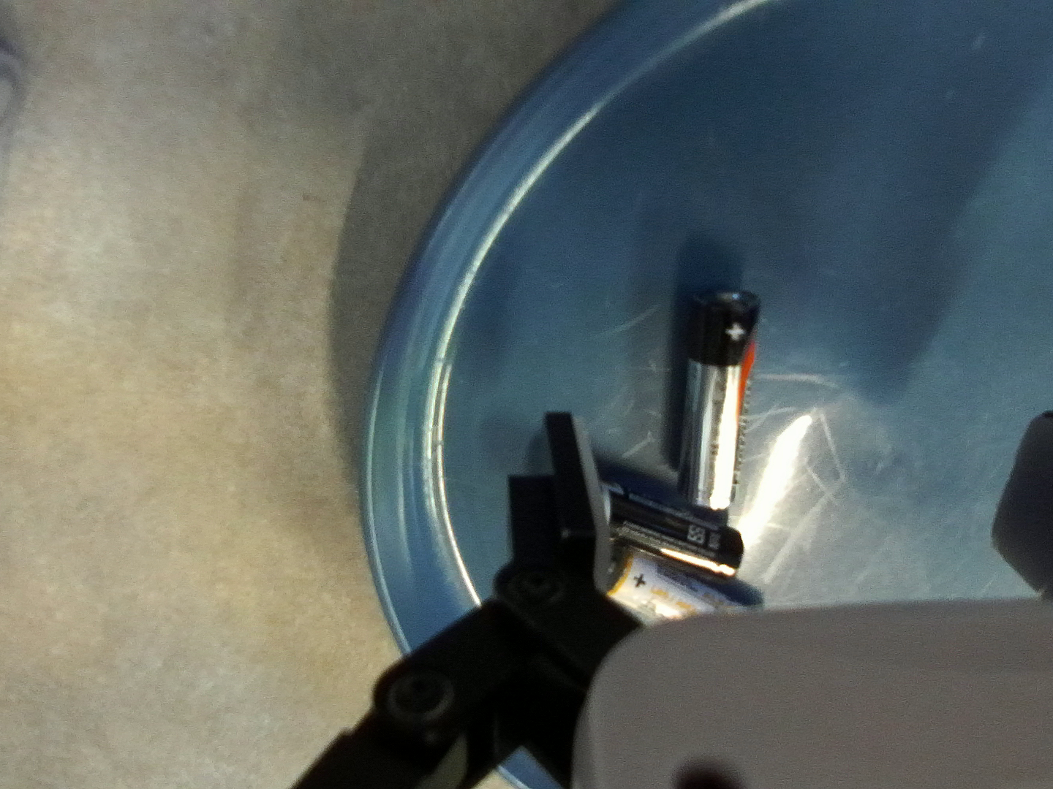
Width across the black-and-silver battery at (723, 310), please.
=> about 0.5 inches
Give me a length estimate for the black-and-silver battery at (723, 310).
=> about 2.0 inches
